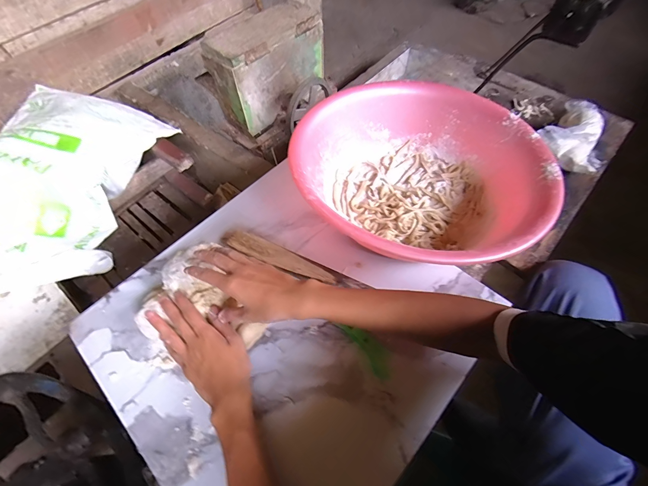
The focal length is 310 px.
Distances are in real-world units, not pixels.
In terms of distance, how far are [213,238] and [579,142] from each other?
2.398 ft

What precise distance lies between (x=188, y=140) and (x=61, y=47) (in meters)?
0.590

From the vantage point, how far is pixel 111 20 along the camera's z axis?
118.0 cm

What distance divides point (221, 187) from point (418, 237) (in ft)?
2.597

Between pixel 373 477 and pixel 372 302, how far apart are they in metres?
0.212

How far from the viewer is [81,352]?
0.461 metres

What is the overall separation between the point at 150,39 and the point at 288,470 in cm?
164.6

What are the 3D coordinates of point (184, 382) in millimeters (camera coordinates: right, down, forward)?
(-196, 196, 430)

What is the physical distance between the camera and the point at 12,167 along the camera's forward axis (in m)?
0.704

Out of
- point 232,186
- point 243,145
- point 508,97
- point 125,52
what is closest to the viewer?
point 508,97

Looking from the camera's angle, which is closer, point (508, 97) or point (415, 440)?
point (415, 440)

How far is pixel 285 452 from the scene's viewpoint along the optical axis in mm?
379

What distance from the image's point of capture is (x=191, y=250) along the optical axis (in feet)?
1.609

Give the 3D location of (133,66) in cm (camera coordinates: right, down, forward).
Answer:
(-81.0, -74.9, 130.2)

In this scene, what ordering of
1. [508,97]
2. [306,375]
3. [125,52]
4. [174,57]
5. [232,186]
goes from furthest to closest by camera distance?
[174,57], [125,52], [232,186], [508,97], [306,375]

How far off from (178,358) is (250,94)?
727 mm

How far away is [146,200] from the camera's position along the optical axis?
3.649 feet

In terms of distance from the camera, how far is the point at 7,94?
3.371 feet

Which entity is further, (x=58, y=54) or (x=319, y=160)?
(x=58, y=54)

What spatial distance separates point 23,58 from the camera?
1.032 metres

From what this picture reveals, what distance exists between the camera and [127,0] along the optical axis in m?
1.193

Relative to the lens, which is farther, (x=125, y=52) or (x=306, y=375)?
(x=125, y=52)

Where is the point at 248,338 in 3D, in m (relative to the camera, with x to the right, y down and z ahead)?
(-0.112, 0.142, 0.453)
